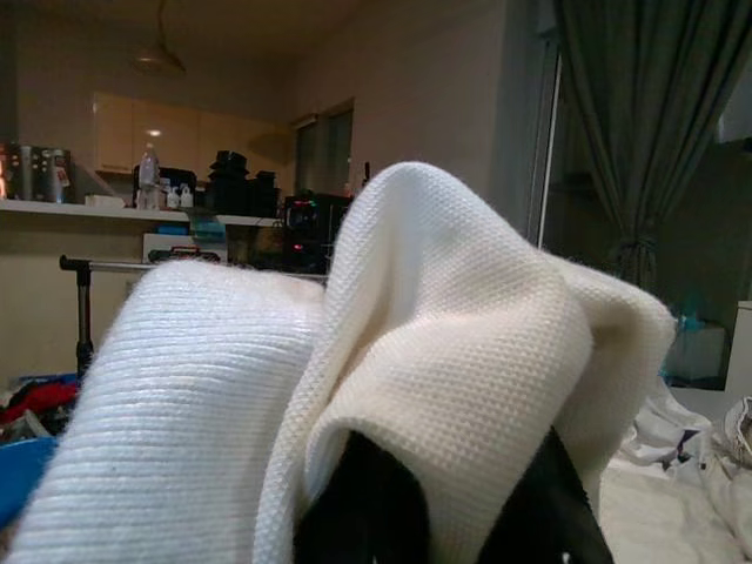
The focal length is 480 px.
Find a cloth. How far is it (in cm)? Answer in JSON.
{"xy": [463, 341], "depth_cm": 6.2}
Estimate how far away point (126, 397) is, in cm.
6.1
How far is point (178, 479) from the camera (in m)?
0.060
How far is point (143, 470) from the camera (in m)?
0.060
